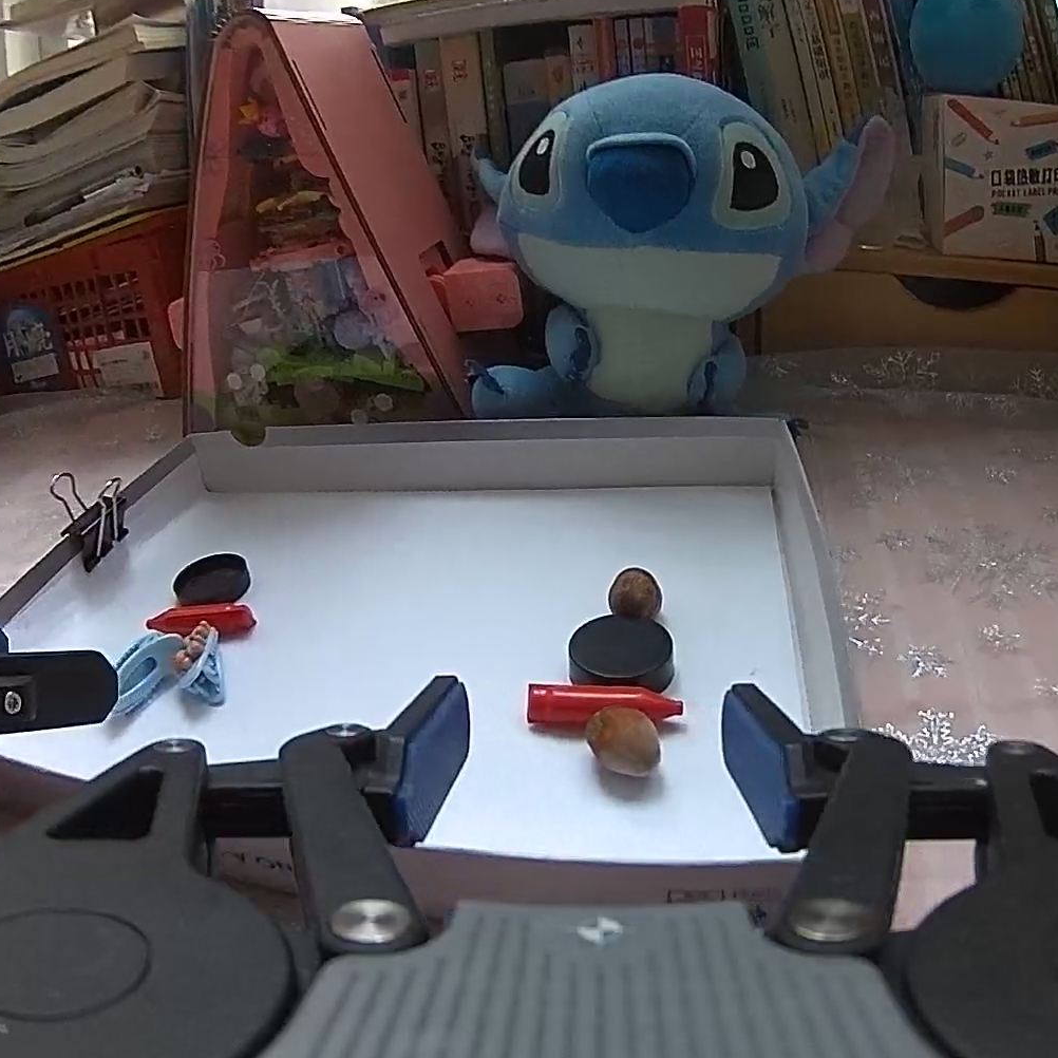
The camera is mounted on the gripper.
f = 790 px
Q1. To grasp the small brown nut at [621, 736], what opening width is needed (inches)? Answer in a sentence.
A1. The real width of the small brown nut at [621, 736] is roughly 0.8 inches.

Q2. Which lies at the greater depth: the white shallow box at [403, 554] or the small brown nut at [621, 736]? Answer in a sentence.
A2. Out of the white shallow box at [403, 554] and the small brown nut at [621, 736], the one further from the camera is the white shallow box.

